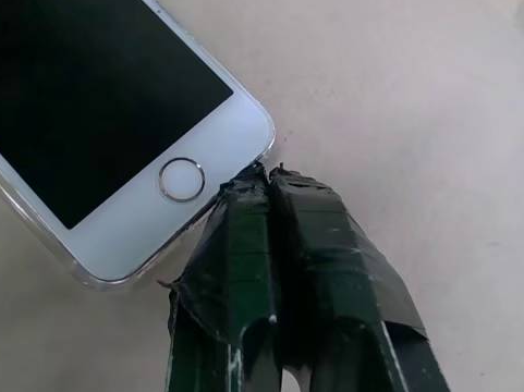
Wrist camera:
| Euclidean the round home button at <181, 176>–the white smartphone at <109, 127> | 0.020 m. |
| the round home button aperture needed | 0.010 m. |
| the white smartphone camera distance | 0.098 m. |
